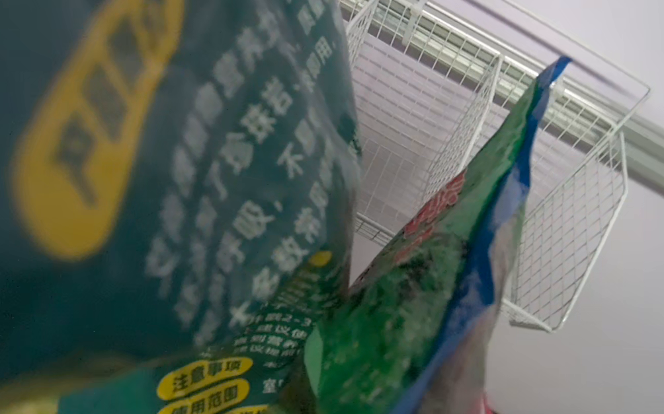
1. Please compare point 455,7 and point 661,24 and say which is nearer to the camera.
point 661,24
2. Which is farther out, point 216,362 or point 643,325?
point 643,325
3. Between point 389,25 and point 661,24, how far is it? Answer in centimetres.
19.6 centimetres
